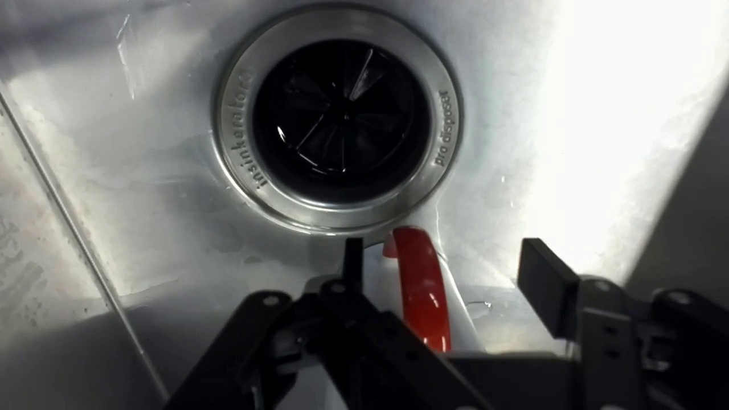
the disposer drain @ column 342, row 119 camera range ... 21.9cm.
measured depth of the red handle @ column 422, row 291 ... 15.2cm.
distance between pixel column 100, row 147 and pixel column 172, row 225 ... 5.2cm.
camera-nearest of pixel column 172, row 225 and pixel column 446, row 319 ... Pixel column 446, row 319.
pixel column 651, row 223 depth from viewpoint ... 24.3cm.
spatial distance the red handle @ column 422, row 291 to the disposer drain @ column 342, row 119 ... 10.7cm.
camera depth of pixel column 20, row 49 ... 16.8cm.
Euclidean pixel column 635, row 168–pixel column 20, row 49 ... 28.8cm.
